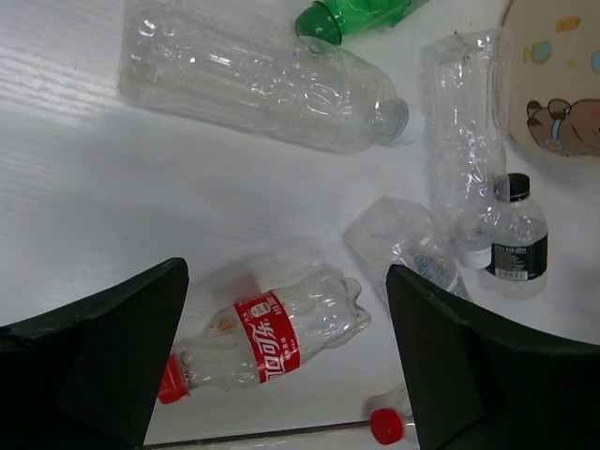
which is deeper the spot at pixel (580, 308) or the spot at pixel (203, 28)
The more distant is the spot at pixel (580, 308).
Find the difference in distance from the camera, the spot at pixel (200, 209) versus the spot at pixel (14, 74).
Looks like 63 mm.
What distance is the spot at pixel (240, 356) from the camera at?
About 248 mm from the camera.
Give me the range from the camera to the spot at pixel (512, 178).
Its depth is about 365 mm.
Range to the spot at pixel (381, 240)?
The spot at pixel (381, 240) sits about 307 mm away.
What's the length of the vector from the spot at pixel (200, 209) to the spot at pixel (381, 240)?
approx 148 mm
